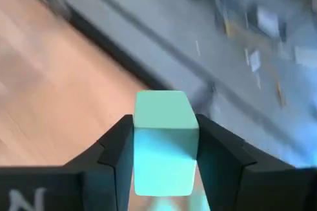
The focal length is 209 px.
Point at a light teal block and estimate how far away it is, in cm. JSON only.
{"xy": [166, 139], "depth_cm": 9.4}
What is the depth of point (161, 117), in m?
0.100
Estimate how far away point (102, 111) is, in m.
0.295
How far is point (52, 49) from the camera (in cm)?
31.7
